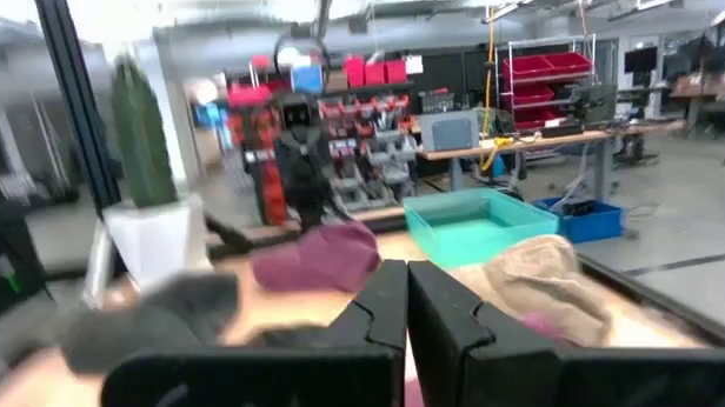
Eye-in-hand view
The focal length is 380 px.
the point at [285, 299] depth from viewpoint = 0.55 m
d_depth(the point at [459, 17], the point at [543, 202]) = 1.43 m
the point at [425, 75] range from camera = 4.13 m
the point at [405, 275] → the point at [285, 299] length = 0.49 m
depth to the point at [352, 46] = 4.15 m
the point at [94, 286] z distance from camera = 0.63 m
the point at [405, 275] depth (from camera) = 0.09 m
